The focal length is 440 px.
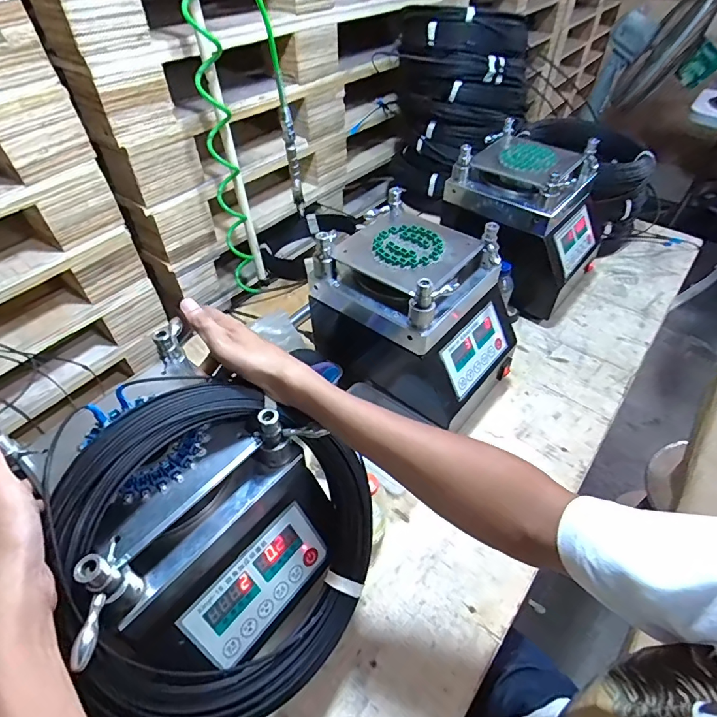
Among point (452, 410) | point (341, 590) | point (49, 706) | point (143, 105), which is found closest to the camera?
point (49, 706)

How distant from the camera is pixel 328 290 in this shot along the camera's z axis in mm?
670

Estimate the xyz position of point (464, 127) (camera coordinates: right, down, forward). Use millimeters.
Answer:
(275, -599, 1139)

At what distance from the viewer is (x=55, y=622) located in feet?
1.03

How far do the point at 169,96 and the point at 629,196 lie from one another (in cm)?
104.6

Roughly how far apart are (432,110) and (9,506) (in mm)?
1228

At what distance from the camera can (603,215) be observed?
99.5 cm

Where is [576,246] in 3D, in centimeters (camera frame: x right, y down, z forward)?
(45.4, -23.3, 91.3)

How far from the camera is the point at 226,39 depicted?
901 mm

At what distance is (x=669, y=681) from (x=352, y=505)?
0.30 metres

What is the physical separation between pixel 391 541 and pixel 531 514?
0.32 metres

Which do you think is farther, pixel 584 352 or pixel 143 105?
pixel 584 352

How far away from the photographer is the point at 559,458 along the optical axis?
73.1cm

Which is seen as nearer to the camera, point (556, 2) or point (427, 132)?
point (427, 132)

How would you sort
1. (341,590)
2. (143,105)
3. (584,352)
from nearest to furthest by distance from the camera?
(341,590) → (143,105) → (584,352)

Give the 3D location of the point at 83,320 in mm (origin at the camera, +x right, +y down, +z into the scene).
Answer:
(-534, -73, 851)

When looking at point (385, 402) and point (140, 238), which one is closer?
point (385, 402)

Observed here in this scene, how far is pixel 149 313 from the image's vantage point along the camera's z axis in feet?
3.17

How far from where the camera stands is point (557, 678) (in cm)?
58.4

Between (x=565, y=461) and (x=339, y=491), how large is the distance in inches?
17.08

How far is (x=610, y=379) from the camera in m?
0.86

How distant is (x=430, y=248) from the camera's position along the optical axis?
0.65m

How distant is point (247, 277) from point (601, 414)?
33.47 inches
